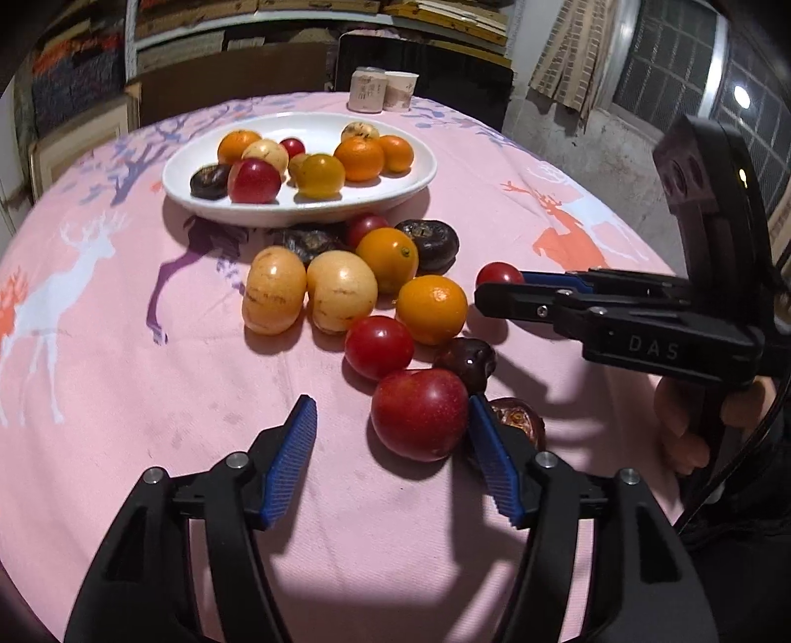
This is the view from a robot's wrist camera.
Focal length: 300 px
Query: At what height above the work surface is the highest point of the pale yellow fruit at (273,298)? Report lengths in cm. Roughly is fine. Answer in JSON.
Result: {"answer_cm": 4}
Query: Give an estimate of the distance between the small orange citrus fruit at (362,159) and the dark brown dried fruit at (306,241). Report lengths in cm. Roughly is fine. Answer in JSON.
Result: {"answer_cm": 11}
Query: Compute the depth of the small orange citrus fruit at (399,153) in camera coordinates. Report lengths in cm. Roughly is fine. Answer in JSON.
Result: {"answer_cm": 25}
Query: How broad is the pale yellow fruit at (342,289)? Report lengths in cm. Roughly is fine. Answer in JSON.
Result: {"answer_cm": 3}
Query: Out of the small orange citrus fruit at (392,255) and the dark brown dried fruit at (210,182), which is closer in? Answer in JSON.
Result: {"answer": "small orange citrus fruit"}
